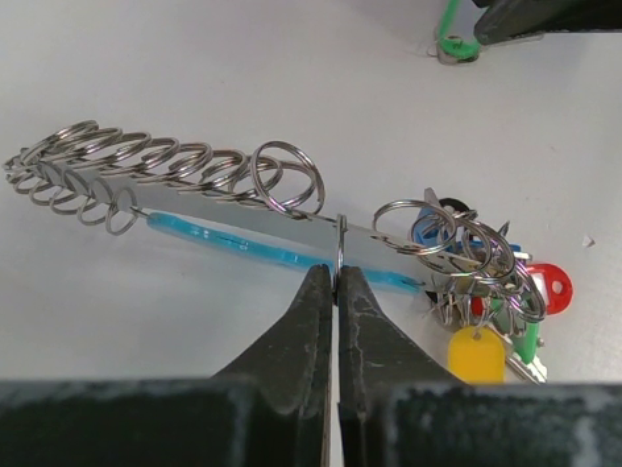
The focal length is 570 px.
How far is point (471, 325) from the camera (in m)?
0.24
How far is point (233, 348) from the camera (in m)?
0.26
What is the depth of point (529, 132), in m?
0.27
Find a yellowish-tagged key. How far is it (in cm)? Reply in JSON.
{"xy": [477, 354], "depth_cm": 23.9}
